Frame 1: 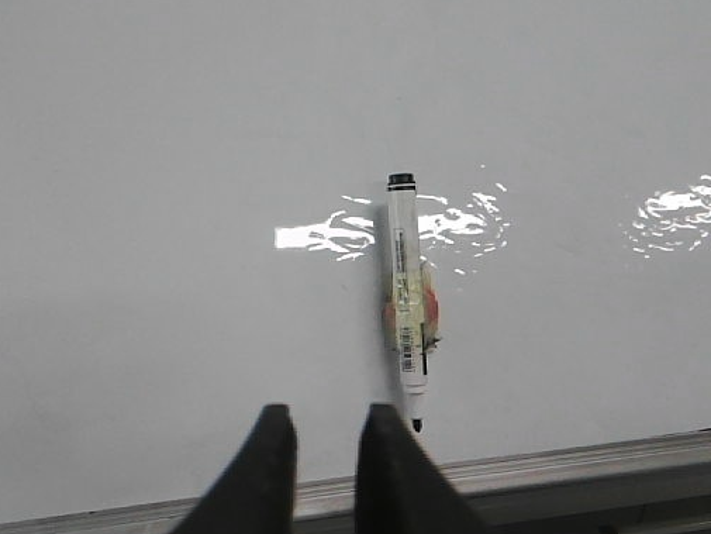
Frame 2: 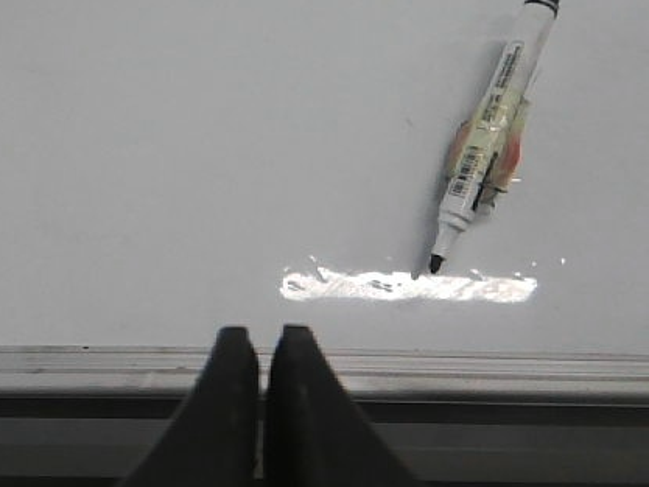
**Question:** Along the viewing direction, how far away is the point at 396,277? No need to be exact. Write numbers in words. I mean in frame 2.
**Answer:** thirty-four centimetres

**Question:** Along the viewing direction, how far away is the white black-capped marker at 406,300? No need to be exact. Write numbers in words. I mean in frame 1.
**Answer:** thirty-six centimetres

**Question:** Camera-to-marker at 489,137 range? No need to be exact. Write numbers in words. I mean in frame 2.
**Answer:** thirty-three centimetres

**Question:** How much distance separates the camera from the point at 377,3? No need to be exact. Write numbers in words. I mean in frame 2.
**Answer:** thirty-six centimetres

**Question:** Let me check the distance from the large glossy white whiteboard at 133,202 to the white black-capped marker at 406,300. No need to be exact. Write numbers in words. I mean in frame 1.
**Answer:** fifteen centimetres

